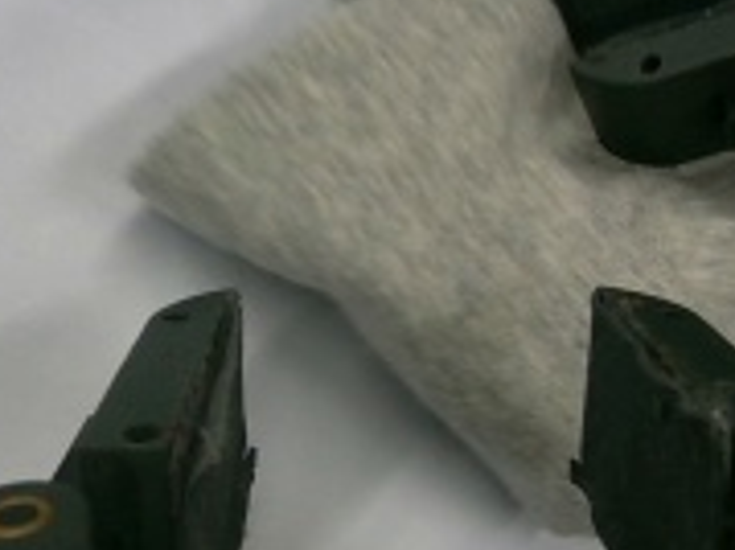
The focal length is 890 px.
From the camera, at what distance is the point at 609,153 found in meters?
0.13

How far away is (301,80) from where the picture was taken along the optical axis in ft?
0.37

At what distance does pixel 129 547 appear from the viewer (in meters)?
0.07

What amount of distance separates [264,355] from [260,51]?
0.174 feet

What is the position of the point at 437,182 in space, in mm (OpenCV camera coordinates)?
(9, -12, 120)

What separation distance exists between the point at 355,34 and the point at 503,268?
37 millimetres

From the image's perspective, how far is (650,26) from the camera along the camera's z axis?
0.14 metres

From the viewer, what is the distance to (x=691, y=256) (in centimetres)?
12.2

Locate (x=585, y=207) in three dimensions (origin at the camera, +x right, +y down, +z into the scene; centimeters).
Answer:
(2.9, -0.9, 11.9)

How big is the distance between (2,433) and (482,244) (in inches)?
2.60

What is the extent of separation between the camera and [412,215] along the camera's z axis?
11.8 cm

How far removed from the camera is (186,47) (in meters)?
0.14

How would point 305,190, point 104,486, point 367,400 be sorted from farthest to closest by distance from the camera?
point 367,400, point 305,190, point 104,486

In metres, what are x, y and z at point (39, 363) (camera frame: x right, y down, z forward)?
(-0.043, 0.012, 0.114)

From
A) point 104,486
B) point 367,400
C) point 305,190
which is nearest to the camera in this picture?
point 104,486

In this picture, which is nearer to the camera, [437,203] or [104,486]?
[104,486]

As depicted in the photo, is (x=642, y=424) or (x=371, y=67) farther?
(x=371, y=67)

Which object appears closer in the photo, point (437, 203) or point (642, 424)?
point (642, 424)

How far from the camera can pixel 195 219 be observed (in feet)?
0.36

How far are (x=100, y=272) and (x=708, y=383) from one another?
0.08 m

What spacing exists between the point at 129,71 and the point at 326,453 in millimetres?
65

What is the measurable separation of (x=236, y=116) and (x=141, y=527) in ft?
0.18

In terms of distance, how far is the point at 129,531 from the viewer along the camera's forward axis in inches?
2.54
